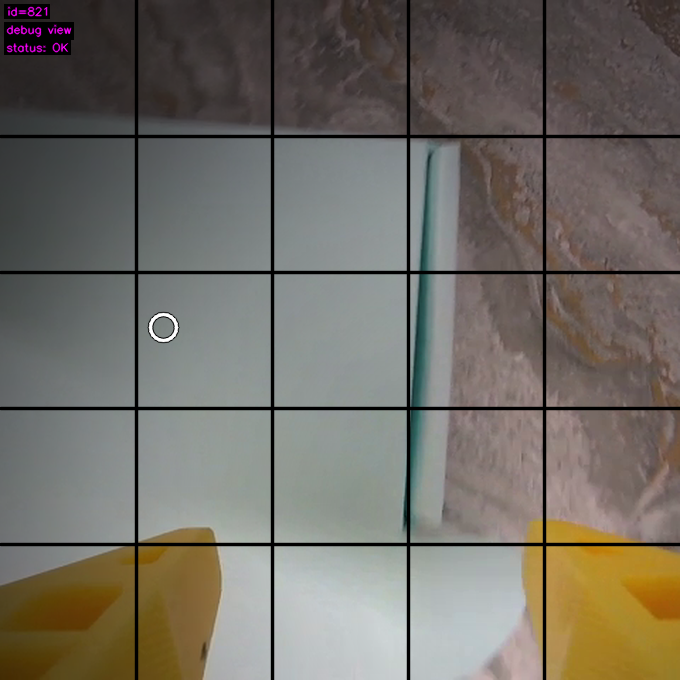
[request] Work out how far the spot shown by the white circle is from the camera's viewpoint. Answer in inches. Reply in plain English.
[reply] The spot shown by the white circle is at a depth of 5.4 inches.
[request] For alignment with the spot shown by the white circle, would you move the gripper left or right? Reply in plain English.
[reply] With respect to the fingers, the spot shown by the white circle is located on the left.
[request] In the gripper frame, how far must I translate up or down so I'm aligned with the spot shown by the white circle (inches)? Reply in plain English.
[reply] Viewed through the wrist-mounted camera, the spot shown by the white circle is displaced vertically from the gripper's boresight by 0.6 inches up.
